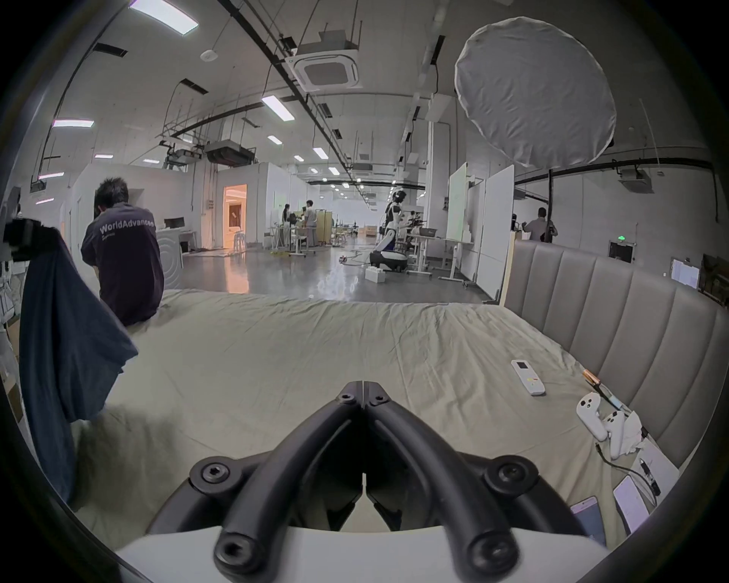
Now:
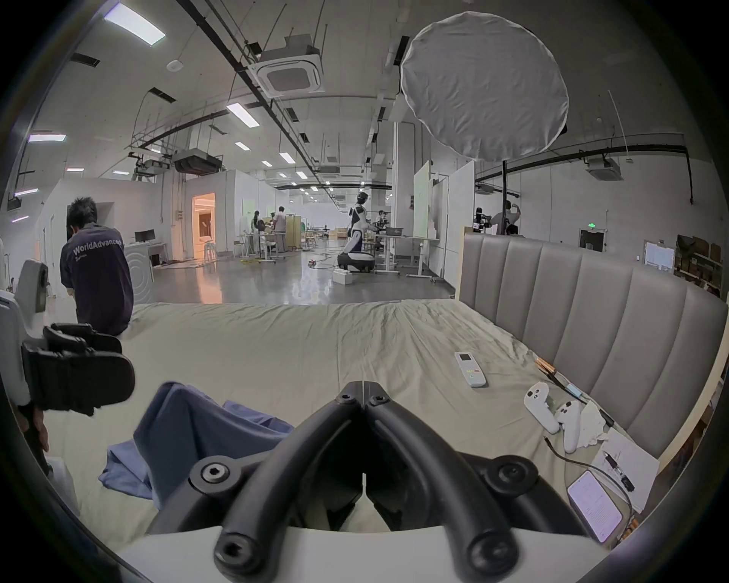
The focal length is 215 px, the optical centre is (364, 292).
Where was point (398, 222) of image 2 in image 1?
[430, 223]
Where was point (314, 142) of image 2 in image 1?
[348, 139]
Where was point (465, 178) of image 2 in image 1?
[503, 182]
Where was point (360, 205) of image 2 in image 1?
[397, 204]
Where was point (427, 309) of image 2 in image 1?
[476, 314]
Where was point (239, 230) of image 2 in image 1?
[269, 223]
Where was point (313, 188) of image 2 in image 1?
[345, 184]
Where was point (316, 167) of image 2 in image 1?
[349, 164]
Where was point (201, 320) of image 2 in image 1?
[239, 311]
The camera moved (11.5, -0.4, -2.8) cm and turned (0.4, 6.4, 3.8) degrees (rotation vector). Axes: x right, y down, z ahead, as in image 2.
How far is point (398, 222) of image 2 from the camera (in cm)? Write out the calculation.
Match in image 1: (430, 223)
Lens distortion: small
Corrected for the turn = (430, 223) rotated by (-0.4, -6.4, -3.8) degrees = (400, 223)
Shift in x = 400 − 398 = 2 px, too small to triangulate
Depth ≈ 554.0 cm
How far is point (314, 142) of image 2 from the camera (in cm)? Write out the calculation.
Match in image 1: (348, 139)
Lens distortion: too large to triangulate
Depth ≈ 647.2 cm
